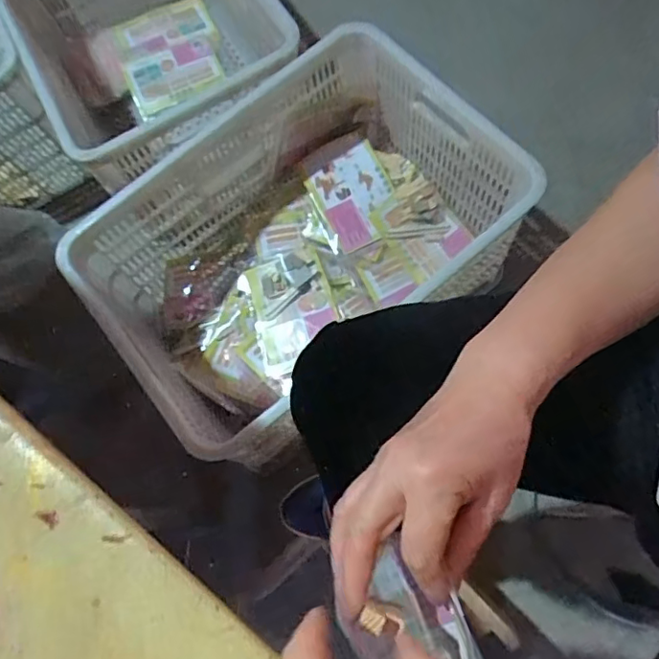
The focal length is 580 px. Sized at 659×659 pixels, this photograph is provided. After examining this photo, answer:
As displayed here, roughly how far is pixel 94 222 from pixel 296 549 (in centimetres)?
57.0

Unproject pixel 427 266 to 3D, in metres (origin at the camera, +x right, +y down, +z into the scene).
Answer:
(0.177, -0.114, 1.061)

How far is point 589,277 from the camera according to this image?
37.8 centimetres

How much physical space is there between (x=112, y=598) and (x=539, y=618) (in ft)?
2.709

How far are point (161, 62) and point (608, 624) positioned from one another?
1.365 m

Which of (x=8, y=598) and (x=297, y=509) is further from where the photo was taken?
(x=297, y=509)

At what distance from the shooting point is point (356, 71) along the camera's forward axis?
1.026 metres

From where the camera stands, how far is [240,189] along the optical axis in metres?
1.078

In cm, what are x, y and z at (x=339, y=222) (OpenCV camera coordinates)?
(1.8, -19.4, 105.6)

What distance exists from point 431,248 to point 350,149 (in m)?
0.237

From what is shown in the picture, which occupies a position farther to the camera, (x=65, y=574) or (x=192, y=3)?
(x=192, y=3)

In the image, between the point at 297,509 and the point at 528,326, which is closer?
the point at 528,326

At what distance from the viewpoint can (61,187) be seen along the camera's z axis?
122.3 cm

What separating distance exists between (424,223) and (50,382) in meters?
0.731

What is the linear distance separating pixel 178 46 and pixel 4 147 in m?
0.463

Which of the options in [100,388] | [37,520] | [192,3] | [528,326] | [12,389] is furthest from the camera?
[192,3]

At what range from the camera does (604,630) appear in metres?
0.912

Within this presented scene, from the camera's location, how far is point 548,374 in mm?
345

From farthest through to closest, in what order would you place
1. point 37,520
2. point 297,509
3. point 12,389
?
point 12,389
point 297,509
point 37,520

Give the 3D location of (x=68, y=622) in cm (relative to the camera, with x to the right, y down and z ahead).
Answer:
(-13.4, 15.0, 29.9)

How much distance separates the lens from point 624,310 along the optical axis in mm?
367

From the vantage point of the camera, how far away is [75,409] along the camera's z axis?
41.58 inches

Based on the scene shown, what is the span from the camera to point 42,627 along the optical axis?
0.983ft
